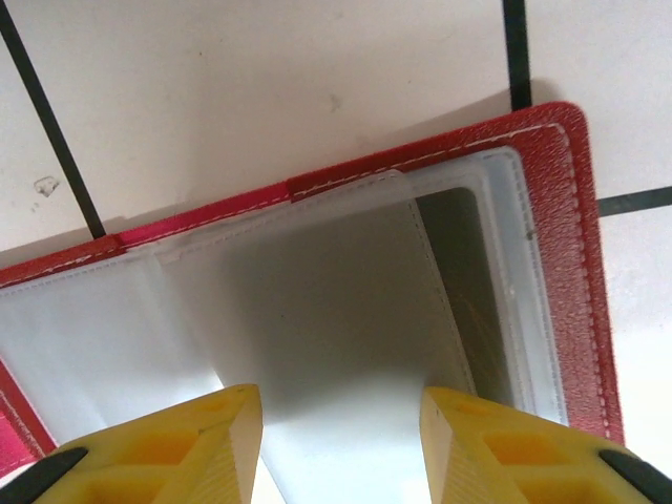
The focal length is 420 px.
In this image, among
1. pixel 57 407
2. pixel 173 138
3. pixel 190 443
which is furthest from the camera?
pixel 57 407

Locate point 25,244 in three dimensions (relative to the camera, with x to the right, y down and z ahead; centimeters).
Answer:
(-7.9, -0.3, 10.5)

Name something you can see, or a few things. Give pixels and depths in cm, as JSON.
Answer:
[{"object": "credit cards", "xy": [462, 284], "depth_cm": 8.7}]

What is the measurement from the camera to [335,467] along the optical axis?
0.107 m

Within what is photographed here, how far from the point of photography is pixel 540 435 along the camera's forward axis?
6.9 centimetres

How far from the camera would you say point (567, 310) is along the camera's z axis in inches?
3.46

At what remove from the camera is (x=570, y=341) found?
0.090 m

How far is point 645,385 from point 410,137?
82 mm

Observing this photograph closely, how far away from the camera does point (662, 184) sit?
0.082m

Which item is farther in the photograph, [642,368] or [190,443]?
[642,368]

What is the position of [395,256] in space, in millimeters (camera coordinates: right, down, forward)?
(12, 0, 84)

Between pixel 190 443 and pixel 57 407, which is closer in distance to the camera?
pixel 190 443

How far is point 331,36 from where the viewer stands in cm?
8.0

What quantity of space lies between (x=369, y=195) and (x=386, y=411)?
5.2 cm

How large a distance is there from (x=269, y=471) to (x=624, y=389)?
92 millimetres

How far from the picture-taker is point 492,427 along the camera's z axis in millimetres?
71

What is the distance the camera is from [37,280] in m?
0.101

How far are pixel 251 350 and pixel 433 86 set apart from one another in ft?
0.227
